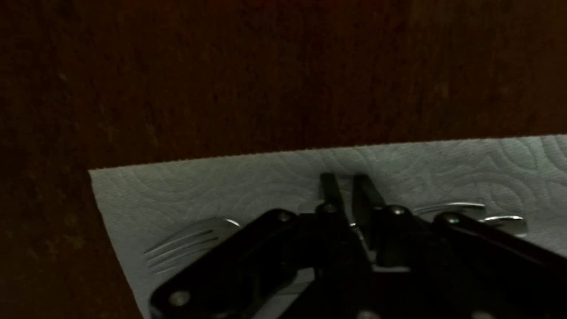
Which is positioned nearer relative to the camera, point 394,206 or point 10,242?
point 394,206

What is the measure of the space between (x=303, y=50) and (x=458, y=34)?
65mm

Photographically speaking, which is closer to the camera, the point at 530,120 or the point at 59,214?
the point at 530,120

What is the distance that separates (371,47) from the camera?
0.140 metres

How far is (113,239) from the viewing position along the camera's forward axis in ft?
0.612

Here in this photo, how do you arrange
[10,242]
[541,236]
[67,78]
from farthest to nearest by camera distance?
[10,242] > [541,236] > [67,78]

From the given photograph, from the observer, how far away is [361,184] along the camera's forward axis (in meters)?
0.156

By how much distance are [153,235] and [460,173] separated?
0.166 m

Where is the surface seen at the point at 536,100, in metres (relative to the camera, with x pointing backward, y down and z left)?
(-0.147, -0.027, -0.113)

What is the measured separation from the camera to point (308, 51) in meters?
0.141

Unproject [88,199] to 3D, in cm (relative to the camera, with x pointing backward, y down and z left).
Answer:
(-17.7, 2.1, 10.7)

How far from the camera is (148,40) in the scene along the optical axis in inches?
5.59

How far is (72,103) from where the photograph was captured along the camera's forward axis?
0.509 ft

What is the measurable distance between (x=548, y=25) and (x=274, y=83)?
0.116m

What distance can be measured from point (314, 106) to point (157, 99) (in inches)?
2.90

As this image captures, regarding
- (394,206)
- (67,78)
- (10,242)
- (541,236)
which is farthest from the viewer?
(10,242)

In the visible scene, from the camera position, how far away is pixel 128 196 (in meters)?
0.173

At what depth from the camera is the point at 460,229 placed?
11.4cm

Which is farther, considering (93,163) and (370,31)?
(93,163)

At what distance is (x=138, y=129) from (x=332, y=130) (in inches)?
3.73

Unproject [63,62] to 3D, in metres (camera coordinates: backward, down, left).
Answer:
(-0.147, -0.045, 0.101)

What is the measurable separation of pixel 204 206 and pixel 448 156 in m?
0.125

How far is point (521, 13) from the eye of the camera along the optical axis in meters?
0.133
